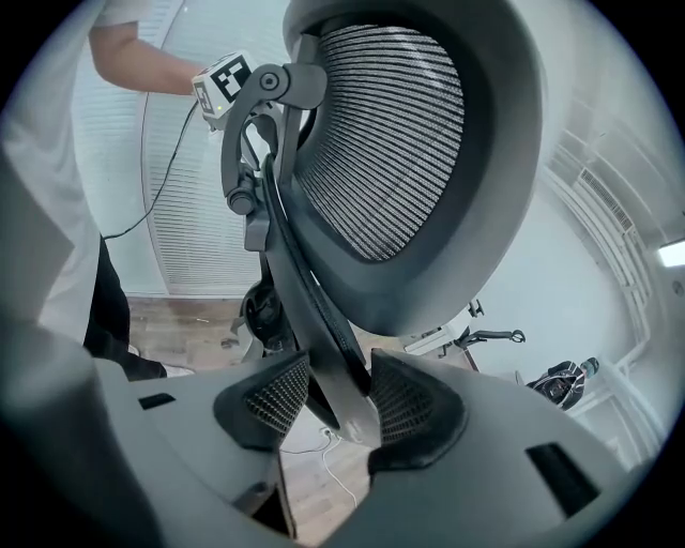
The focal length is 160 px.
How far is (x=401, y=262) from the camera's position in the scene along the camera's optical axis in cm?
9.3

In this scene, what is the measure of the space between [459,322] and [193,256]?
1.72m

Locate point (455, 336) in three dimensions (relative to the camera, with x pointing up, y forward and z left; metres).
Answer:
(-0.414, 0.861, -0.706)

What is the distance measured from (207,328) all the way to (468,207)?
122.9cm

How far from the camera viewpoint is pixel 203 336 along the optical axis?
75.9 centimetres

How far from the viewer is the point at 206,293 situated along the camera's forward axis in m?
0.88

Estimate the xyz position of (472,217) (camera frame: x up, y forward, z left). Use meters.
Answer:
(0.027, 0.066, -0.065)

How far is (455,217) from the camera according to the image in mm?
71

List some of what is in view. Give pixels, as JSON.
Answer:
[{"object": "backrest", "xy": [396, 140]}]

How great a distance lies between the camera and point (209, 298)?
908mm

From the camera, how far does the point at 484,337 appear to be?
1.46m

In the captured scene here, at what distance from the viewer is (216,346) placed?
773 mm

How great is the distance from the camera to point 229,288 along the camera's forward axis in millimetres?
1007
